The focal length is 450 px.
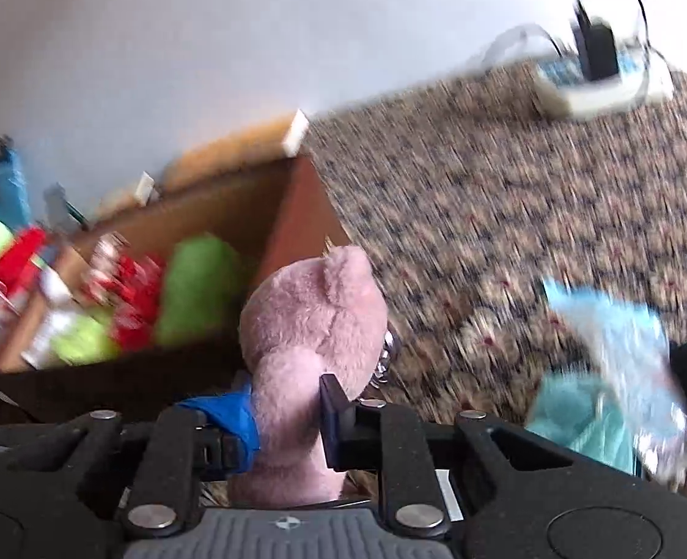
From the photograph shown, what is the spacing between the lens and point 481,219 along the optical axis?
1.300 feet

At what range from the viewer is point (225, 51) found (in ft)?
2.156

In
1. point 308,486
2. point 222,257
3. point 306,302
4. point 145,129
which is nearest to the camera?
point 308,486

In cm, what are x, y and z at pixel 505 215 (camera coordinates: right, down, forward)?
(14.6, -5.6, 38.8)

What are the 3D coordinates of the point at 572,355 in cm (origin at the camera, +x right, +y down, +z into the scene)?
(15.2, 5.0, 27.0)

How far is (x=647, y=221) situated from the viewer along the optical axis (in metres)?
0.315

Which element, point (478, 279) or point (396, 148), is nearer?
point (478, 279)

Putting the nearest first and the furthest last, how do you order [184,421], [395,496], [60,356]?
1. [395,496]
2. [184,421]
3. [60,356]

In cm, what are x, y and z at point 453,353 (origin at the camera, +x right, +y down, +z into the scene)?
(7.7, 5.2, 31.1)

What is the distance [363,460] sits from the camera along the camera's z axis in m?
0.094

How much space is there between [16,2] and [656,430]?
3.471 feet

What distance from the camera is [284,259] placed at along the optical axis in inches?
11.28

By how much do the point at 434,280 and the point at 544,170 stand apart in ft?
0.550

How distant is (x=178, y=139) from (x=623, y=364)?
2.641ft

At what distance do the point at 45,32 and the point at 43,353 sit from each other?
657mm

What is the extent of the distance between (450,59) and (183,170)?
1.593ft

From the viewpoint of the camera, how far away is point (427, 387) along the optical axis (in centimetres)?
30.0

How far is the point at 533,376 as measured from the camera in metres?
0.273

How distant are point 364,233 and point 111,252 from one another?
258 millimetres

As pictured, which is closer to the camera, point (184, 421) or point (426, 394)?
point (184, 421)

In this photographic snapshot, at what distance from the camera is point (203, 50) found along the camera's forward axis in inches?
25.94

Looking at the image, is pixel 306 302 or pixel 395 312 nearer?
pixel 306 302

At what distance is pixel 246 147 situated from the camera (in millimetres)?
704
